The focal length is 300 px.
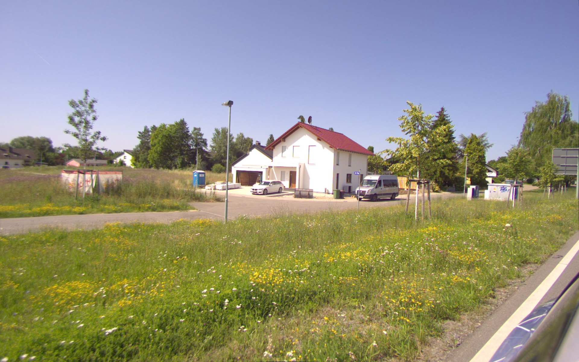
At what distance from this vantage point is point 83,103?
51.0 feet

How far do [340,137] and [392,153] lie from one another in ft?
99.3

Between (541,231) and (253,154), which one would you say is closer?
(541,231)

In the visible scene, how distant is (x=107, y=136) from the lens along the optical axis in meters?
15.4

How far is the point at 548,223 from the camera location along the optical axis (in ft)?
31.0

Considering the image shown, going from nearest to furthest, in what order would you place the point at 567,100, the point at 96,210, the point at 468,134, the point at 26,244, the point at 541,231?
the point at 26,244, the point at 541,231, the point at 96,210, the point at 567,100, the point at 468,134

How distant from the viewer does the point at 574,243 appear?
7144mm

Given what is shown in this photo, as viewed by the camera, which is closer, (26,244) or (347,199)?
(26,244)

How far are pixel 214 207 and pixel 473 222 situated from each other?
45.5ft

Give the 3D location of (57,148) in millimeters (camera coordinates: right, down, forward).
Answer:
(-11390, -1407, 14971)

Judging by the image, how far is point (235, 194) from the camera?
32.0m

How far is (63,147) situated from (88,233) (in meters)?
8.64

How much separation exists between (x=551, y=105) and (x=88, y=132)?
6438 cm

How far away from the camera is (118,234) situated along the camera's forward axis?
940cm

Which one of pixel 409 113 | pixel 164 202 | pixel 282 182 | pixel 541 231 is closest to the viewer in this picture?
pixel 541 231

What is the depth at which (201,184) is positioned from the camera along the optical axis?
3959 centimetres

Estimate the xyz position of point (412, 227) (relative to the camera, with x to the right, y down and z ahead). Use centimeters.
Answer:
(364, 137, 861)

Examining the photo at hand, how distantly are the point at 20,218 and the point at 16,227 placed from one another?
8.01 ft

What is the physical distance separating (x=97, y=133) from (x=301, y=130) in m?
24.9

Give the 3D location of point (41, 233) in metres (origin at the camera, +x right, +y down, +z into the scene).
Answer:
(-7.04, 1.54, 8.62)

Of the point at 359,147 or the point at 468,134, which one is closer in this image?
the point at 359,147

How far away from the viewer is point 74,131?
568 inches

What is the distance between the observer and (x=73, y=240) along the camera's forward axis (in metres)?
7.72
